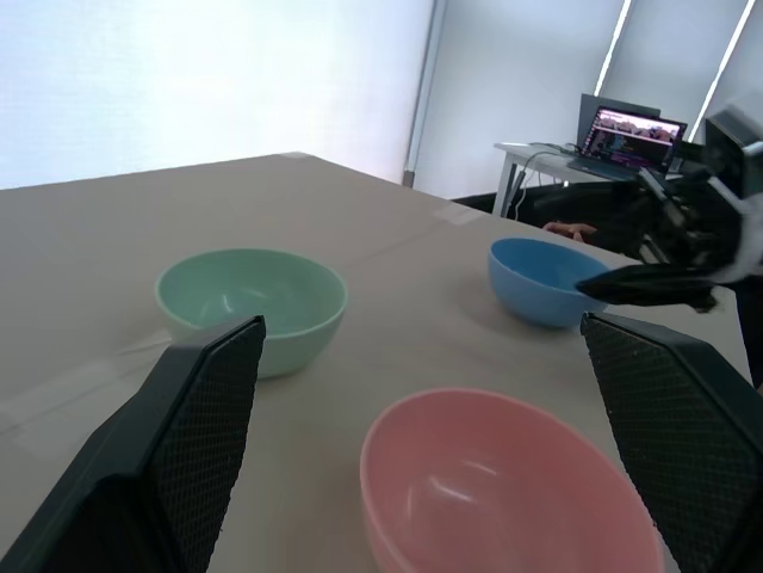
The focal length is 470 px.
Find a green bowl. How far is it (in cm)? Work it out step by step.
Position in the image: (216, 287)
Endpoints: (169, 267), (331, 338)
Size in pixels = sqrt((331 - 169)^2 + (338 - 267)^2) = 177 px
Real size ≈ 13.0 cm
Distance from the camera = focal length * real size / size in pixels = 470 * 13.0 / 177 = 34.5 cm
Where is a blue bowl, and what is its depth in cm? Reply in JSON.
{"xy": [544, 301], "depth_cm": 41.4}
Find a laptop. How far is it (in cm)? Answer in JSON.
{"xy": [626, 142], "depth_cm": 133.6}
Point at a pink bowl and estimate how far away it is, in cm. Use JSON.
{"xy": [478, 484], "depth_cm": 26.2}
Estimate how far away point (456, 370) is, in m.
0.369
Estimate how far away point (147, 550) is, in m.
0.060
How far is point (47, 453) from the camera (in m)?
0.248
